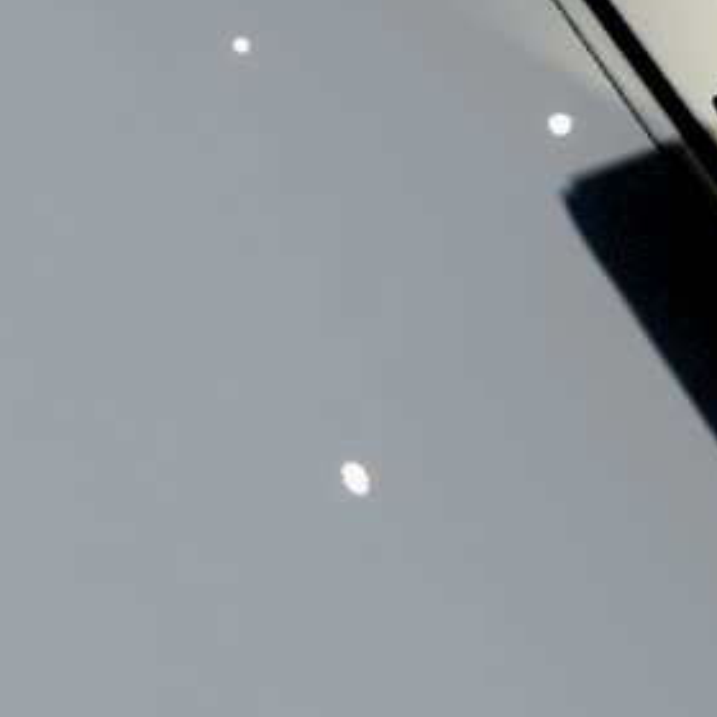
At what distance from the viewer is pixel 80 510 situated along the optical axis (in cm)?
324

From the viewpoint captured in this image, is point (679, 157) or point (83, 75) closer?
point (83, 75)

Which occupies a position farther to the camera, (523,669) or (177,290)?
(523,669)

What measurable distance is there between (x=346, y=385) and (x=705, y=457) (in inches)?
121

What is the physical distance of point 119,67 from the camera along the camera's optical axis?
4365 mm

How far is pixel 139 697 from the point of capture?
312cm

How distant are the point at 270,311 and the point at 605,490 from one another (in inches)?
97.4

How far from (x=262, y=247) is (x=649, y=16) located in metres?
6.00

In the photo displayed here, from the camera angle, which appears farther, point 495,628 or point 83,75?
point 495,628

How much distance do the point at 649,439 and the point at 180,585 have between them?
371 cm

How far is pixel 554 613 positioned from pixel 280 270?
2.34m

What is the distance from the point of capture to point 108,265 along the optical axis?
12.5 ft

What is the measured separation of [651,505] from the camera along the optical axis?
5.75m

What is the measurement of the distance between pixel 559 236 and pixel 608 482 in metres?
1.88

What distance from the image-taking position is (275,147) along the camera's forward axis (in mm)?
4887

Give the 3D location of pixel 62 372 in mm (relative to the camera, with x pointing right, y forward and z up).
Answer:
(-1301, 3420, -62)

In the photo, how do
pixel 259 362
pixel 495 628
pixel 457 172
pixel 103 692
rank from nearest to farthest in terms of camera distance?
pixel 103 692
pixel 259 362
pixel 495 628
pixel 457 172

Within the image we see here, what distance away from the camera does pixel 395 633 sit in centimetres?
404

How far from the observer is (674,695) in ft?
16.8

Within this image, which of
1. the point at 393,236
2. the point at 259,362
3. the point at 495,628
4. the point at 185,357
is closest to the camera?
the point at 185,357

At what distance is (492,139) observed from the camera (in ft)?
21.2

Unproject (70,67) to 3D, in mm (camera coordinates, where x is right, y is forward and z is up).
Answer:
(-1547, 4125, 1574)

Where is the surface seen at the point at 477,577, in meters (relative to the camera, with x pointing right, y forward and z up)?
(0.56, 4.51, -1.11)
